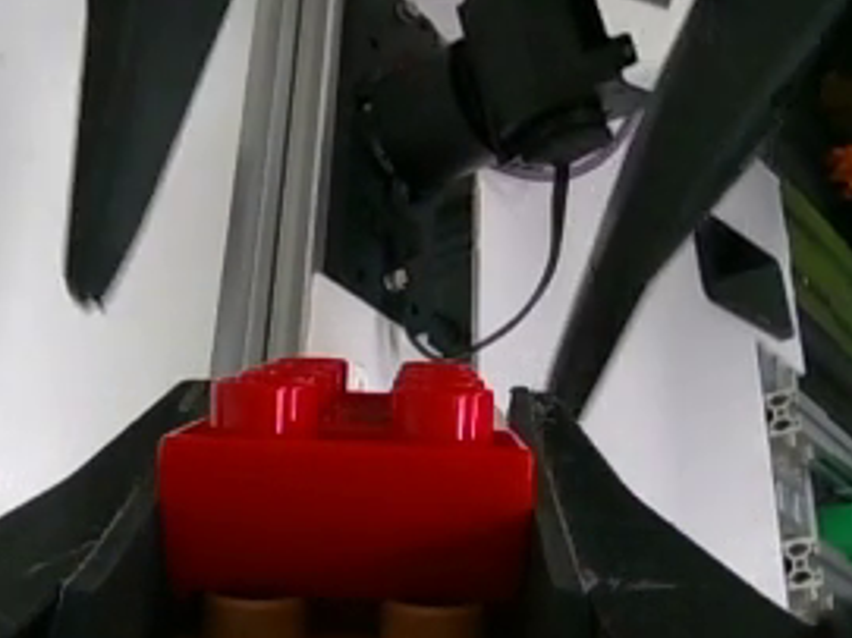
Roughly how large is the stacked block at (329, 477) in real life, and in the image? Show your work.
True size: about 3.3 cm
Edges: (158, 472), (531, 484)
Apparent size = sqrt((531 - 158)^2 + (484 - 472)^2) = 373 px
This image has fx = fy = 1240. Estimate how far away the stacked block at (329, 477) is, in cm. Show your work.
Depth = focal length * true size / apparent size = 1240 * 3.3 / 373 = 11.0 cm
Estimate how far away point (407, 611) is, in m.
0.106
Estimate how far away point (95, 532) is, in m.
0.098
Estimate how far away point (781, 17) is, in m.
0.161
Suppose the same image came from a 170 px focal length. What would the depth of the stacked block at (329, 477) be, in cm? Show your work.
Depth = focal length * true size / apparent size = 170 * 3.3 / 373 = 1.5 cm
